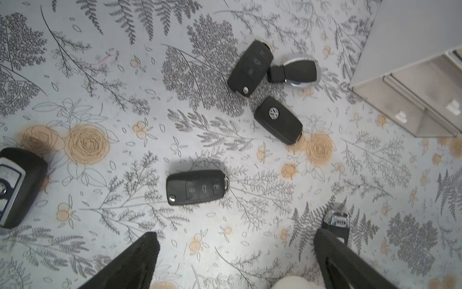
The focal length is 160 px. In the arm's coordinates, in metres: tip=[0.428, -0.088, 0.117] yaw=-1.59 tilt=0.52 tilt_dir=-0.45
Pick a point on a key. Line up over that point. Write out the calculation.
Key: pixel (197, 187)
Spot straight below the gripper: (215, 193)
Offset right in the image ≈ -0.019 m
Offset up in the image ≈ 0.008 m
Image right, in the arm's axes = (cos(yaw), sin(yaw)) = (cos(-1.59), sin(-1.59)) = (-0.019, -1.000)
Image up, in the arm's axes = (-sin(yaw), cos(yaw)) = (1.000, -0.019)
Move = offset right × image right + offset up × image up = -0.019 × (-0.019, -1.000) + 0.008 × (1.000, -0.019) = (0.008, 0.019) m
Goal = tip + move = (0.428, -0.088) + (0.008, 0.019) = (0.436, -0.069) m
Length of the move = √(0.008² + 0.019²) = 0.021 m
Lined up before moving (within 0.02 m)? 0.021 ≥ 0.02, so no
